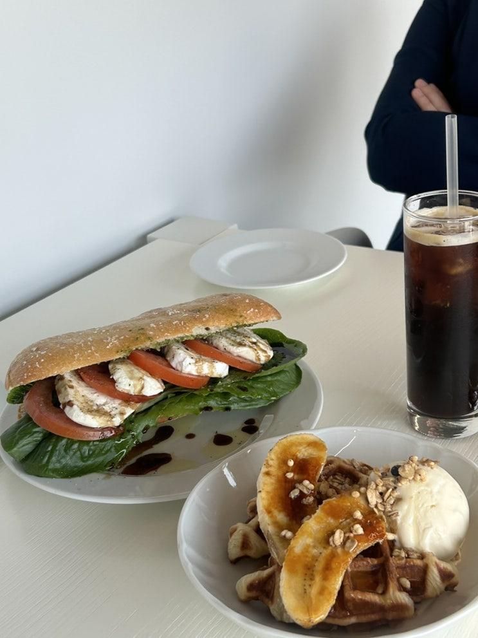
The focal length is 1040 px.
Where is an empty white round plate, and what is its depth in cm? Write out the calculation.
Position in the image: (267, 257)
Endpoints: (189, 264), (346, 252)
Size in the image = √((346 - 189)² + (264 - 252)²) = 157 px
Actual size ≈ 18.5 cm
Depth = focal length · actual size / size in the image = 1040 · 18.5 / 157 = 122.5 cm
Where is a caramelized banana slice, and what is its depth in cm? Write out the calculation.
Position in the image: (325, 555)
Endpoints: (289, 615), (361, 499)
Size in the image = √((361 - 289)² + (615 - 499)²) = 137 px
Actual size ≈ 8.0 cm
Depth = focal length · actual size / size in the image = 1040 · 8.0 / 137 = 60.7 cm
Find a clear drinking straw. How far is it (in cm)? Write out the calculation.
Position in the image: (452, 164)
Endpoints: (452, 114), (453, 215)
Size in the image = √((453 - 452)² + (215 - 114)²) = 101 px
Actual size ≈ 7.5 cm
Depth = focal length · actual size / size in the image = 1040 · 7.5 / 101 = 77.2 cm
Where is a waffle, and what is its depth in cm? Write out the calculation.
Position in the image: (365, 587)
Endpoints: (240, 597), (456, 579)
Size in the image = √((456 - 240)² + (597 - 579)²) = 217 px
Actual size ≈ 12.9 cm
Depth = focal length · actual size / size in the image = 1040 · 12.9 / 217 = 61.8 cm
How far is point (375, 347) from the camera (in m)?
0.971
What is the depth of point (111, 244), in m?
1.368
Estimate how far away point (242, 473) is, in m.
0.722
